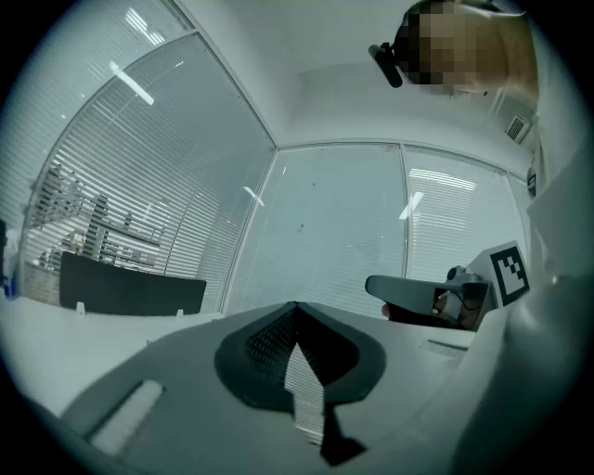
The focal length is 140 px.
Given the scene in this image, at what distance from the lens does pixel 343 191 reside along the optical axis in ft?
3.097

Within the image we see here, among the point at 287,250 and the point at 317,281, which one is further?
the point at 287,250

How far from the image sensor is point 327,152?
1.112 m

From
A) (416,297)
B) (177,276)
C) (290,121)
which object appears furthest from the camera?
(290,121)

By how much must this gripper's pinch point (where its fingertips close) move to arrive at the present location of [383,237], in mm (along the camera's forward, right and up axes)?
(657, 504, 48)

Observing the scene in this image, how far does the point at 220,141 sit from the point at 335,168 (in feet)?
2.830

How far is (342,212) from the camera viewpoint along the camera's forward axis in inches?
35.48

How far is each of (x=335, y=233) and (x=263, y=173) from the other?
0.869 metres

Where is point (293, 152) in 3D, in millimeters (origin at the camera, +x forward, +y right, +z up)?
(1246, -47, 826)

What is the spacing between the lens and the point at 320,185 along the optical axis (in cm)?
102.6

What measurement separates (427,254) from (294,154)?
1.333 m

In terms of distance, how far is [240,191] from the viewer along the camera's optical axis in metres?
1.018

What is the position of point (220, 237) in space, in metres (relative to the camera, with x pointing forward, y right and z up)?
(0.912, -0.550, 0.000)

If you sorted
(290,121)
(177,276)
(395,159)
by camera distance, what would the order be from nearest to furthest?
(177,276), (395,159), (290,121)

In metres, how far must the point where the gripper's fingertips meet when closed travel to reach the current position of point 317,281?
0.750

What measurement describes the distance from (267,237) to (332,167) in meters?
0.760

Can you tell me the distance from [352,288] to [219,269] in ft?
2.968

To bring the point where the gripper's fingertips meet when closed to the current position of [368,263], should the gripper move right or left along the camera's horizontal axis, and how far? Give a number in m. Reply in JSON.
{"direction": "right", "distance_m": 0.399}

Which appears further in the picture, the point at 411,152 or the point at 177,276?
the point at 411,152

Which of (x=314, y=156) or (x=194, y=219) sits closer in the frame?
(x=194, y=219)

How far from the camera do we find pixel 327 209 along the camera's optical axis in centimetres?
94.4

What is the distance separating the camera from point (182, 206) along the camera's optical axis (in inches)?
25.12

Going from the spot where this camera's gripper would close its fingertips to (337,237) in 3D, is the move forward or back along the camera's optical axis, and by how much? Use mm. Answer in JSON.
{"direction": "forward", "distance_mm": 753}

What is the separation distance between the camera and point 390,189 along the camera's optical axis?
83.5 centimetres

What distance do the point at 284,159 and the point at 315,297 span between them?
1.236m

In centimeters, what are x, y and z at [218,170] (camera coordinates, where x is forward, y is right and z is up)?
(80.3, -52.9, 44.3)

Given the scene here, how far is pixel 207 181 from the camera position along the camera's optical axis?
74.9cm
